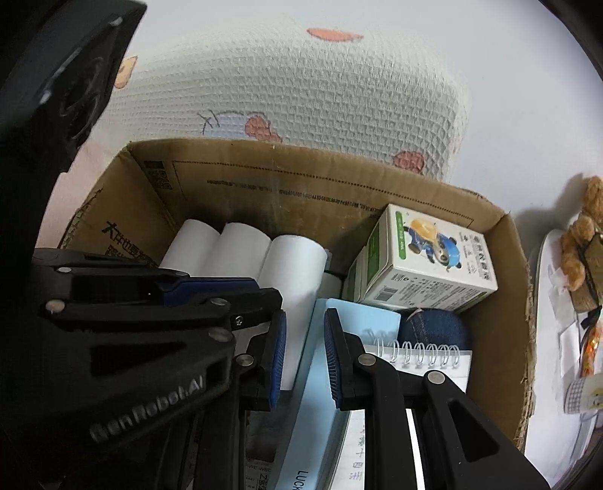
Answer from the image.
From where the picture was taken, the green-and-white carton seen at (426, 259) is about 4.5in away.
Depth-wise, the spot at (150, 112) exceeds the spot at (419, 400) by 5.7in.
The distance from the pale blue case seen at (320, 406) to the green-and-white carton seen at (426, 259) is 4.0in.
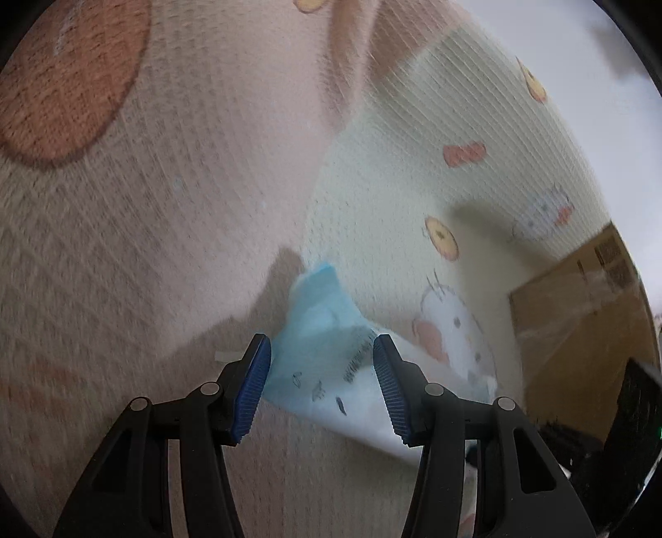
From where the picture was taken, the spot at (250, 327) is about 5.7in away.
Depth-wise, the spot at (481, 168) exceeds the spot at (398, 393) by 6.9in.
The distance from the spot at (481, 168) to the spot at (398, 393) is 11.9in.
